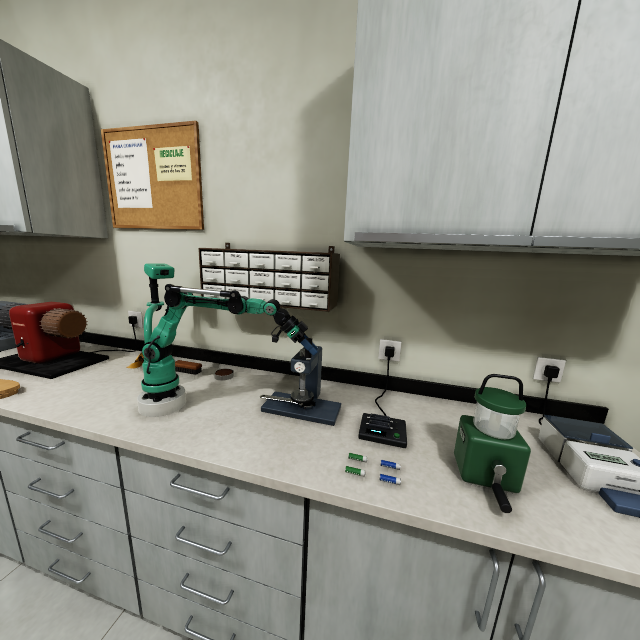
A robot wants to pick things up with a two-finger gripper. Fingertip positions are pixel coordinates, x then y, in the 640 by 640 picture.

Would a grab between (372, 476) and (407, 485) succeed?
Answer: Yes

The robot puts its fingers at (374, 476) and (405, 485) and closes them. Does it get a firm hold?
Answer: Yes

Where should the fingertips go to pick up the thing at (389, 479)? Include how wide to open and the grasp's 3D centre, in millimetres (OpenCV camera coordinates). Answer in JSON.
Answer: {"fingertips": [[372, 477], [408, 485]], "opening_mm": 85, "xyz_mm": [170, 392, 661]}

